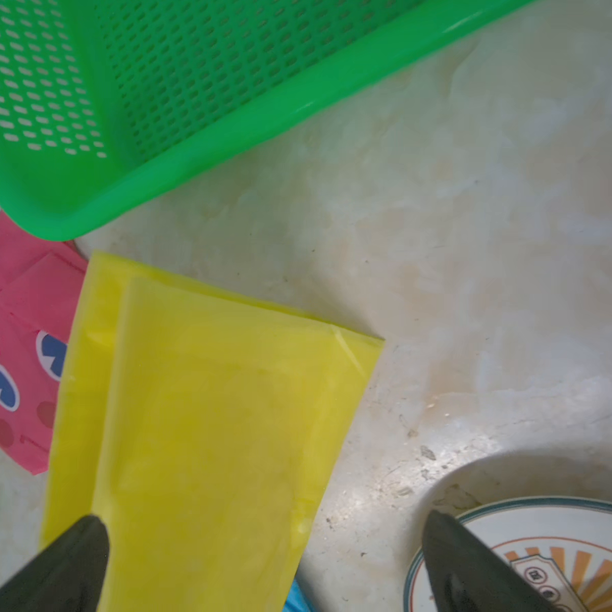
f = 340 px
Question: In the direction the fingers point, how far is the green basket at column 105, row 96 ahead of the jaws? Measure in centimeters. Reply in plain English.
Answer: The approach-axis offset between the TCP and the green basket at column 105, row 96 is 24.5 centimeters.

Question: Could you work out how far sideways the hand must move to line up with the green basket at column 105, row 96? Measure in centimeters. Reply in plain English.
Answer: In the left-right direction, the green basket at column 105, row 96 is displaced from the claw by 12.8 centimeters to the left.

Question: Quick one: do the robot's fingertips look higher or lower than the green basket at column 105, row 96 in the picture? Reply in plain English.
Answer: In the picture, the robot's fingertips appear lower than the green basket at column 105, row 96.

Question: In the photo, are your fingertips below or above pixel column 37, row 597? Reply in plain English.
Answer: The fingertips appear above pixel column 37, row 597 in the photo.

